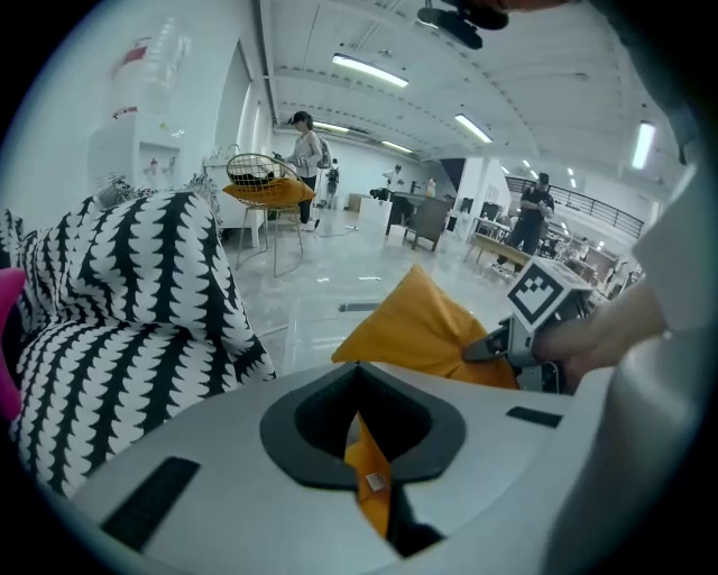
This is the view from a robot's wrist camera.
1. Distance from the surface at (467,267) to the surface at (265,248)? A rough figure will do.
2.4 m
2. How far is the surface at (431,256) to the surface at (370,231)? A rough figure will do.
1.2 m
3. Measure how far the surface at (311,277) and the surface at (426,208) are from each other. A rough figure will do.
1.9 m
